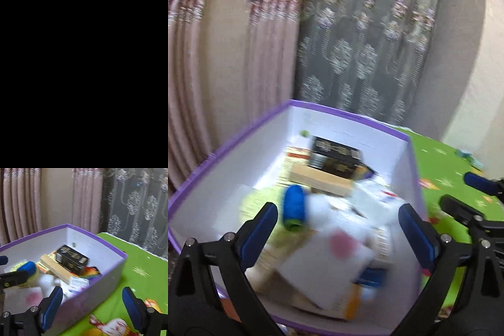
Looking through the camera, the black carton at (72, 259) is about 26.0 centimetres away.
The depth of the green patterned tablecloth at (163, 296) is 23.1 centimetres.
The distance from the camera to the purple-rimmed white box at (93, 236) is 29.7 centimetres.
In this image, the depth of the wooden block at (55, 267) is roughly 25.3 centimetres.
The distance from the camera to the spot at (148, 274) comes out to 31.3 centimetres.
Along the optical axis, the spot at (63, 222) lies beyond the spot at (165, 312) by 75.3 centimetres.
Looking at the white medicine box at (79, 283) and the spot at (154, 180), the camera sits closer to the white medicine box at (79, 283).
